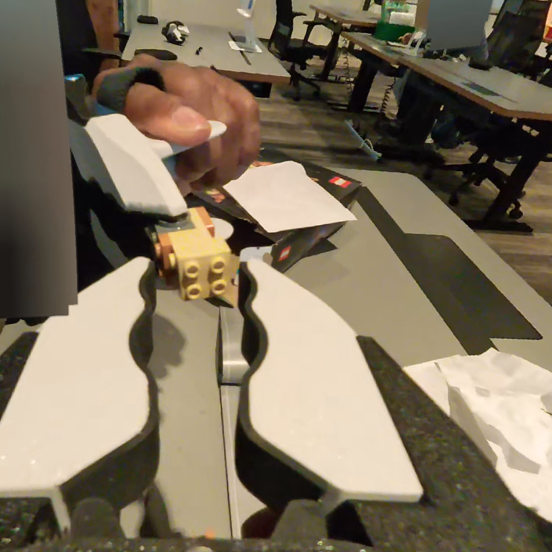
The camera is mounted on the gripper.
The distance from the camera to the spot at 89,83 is 78 inches.
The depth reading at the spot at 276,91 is 187 inches.
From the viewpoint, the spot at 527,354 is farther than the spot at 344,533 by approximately 21 inches.
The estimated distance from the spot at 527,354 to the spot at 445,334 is 4 inches.
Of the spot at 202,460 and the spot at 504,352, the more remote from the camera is the spot at 504,352.
